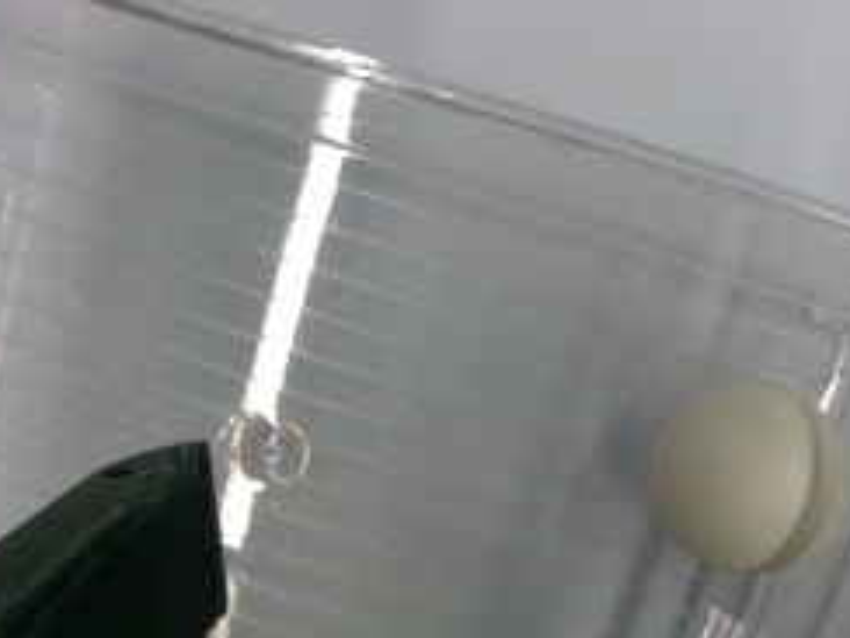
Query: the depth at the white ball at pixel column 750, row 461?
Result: Looks like 5.7in.
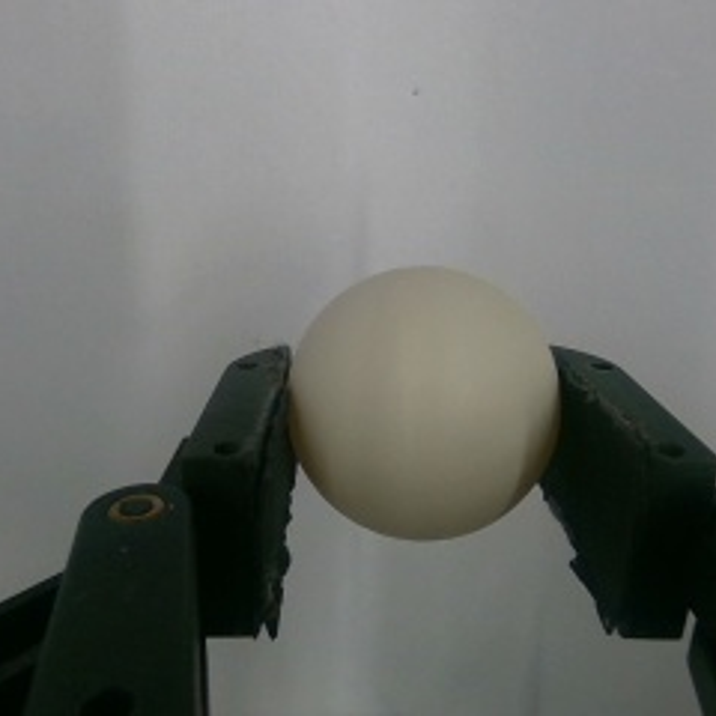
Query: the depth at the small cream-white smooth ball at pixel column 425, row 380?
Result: Looks like 2.9in.
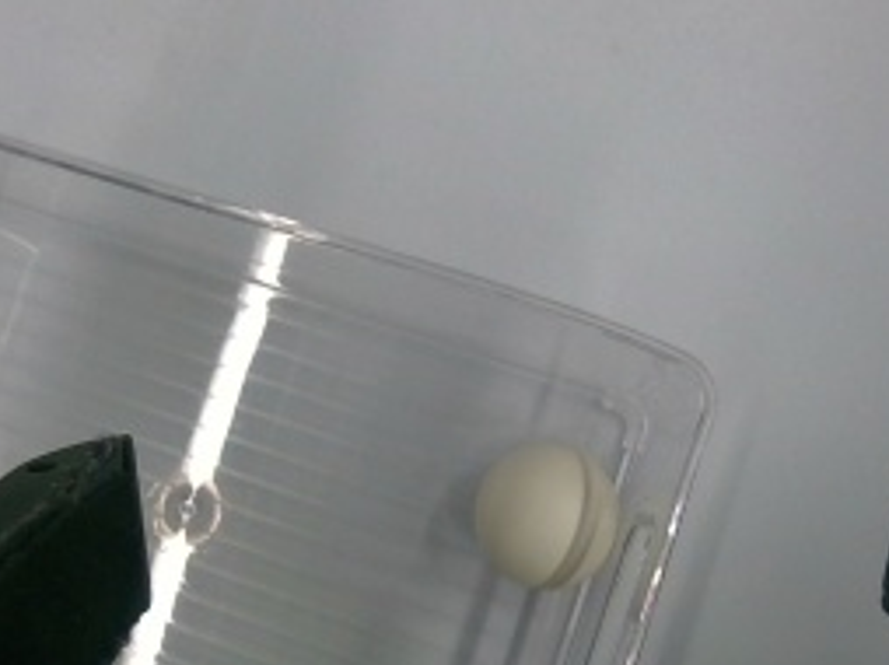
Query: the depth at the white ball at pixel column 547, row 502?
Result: Looks like 7.8in.
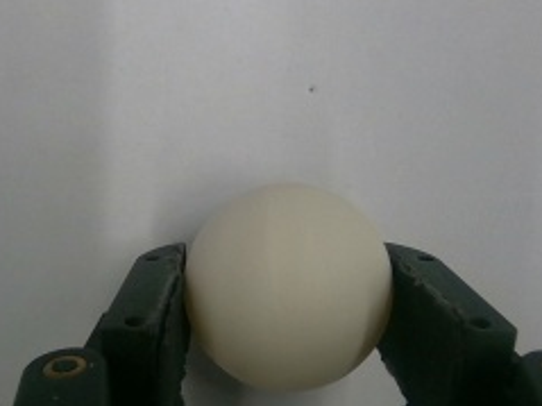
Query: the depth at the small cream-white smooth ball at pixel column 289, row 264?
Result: Looks like 3.0in.
